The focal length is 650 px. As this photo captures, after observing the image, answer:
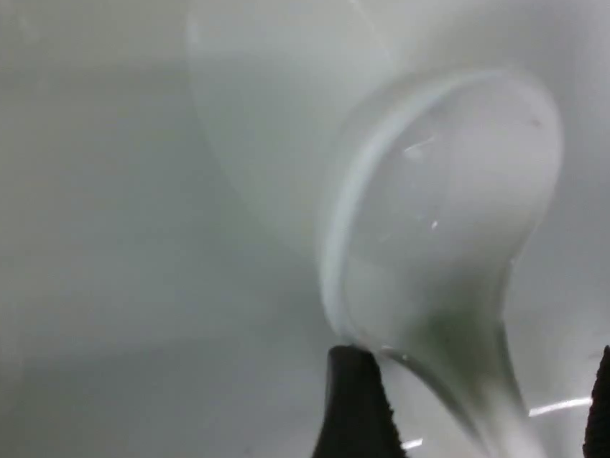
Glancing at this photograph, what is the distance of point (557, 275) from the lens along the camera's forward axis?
150mm

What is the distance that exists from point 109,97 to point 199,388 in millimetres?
60

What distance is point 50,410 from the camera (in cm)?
10.8

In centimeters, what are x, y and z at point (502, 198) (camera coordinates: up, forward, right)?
(0.6, 12.8, 3.7)

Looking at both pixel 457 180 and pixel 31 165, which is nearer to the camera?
pixel 31 165

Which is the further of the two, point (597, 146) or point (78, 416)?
point (597, 146)

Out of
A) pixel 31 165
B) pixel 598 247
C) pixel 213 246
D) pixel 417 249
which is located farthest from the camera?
pixel 598 247

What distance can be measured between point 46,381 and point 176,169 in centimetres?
4.3

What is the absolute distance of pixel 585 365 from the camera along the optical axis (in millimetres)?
159

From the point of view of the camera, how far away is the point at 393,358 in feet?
0.44

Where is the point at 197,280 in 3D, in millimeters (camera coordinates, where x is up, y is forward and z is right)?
(-9, 109, -18)

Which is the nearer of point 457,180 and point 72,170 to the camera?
point 72,170

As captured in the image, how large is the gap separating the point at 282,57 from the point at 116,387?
64mm

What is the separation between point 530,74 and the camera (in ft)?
0.38

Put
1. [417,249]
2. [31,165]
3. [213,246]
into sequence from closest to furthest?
[31,165] → [213,246] → [417,249]

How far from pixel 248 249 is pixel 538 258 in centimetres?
6.8

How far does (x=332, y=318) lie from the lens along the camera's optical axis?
0.417 ft

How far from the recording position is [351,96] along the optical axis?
0.10 meters

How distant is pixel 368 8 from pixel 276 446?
0.09 metres

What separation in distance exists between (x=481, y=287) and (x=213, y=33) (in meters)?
0.08

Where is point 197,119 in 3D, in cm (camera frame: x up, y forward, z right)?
(1.6, 9.4, -1.6)

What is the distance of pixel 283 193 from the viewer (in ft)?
0.35

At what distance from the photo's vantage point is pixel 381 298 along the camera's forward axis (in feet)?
0.43
